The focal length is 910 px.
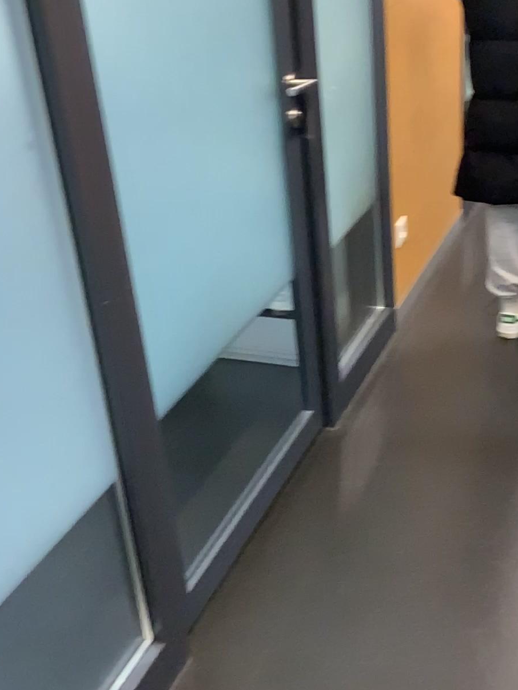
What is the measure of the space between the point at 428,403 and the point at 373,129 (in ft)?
2.79

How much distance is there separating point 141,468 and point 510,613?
0.88m

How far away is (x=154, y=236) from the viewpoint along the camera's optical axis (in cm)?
172

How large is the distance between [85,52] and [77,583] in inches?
50.8

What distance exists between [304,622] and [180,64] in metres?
1.20

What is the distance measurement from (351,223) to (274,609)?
124 centimetres

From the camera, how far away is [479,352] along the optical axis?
117 inches

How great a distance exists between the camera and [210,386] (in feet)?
9.59

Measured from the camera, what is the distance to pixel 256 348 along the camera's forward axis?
306 cm

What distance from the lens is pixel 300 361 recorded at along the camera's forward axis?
2585 millimetres

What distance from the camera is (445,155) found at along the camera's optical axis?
335 centimetres

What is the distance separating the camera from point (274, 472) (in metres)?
2.42

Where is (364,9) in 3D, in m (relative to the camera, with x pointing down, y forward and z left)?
(-0.97, 2.57, -0.30)

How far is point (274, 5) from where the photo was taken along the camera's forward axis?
2066mm

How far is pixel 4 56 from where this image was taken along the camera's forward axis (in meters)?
1.26

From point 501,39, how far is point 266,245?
1012 mm

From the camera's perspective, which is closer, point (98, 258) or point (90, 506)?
point (98, 258)

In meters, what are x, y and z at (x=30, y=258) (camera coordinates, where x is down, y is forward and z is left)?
(-0.13, 1.37, 0.34)

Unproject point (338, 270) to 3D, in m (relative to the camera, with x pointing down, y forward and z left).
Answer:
(-0.23, 2.84, -0.25)
